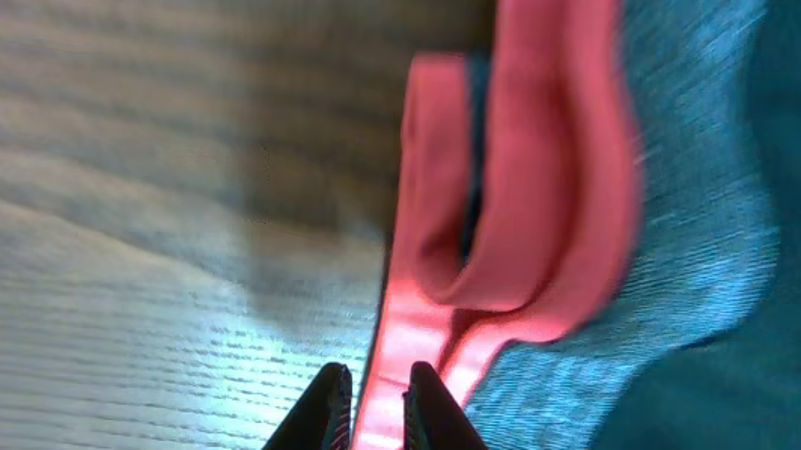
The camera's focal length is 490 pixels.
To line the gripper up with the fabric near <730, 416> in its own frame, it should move 9.6 centimetres right and 3.1 centimetres down.
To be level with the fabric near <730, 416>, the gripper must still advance 2.0 centimetres.
